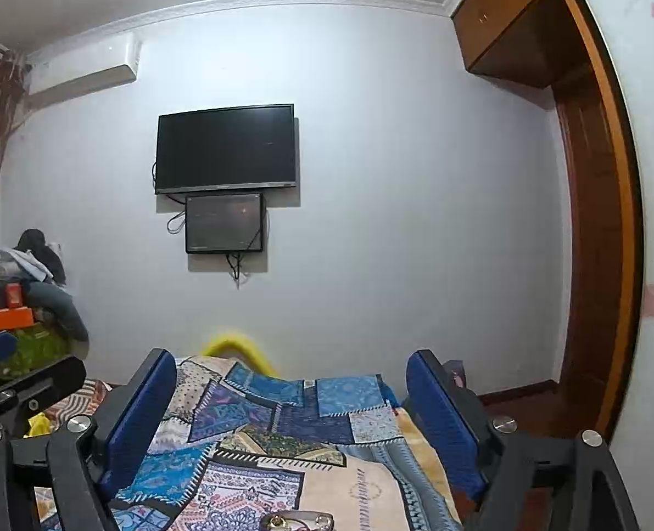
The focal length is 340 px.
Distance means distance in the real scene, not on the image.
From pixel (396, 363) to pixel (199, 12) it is 2.4 meters.
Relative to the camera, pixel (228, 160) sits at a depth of 1.6 meters.
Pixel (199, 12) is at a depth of 1.6 meters.
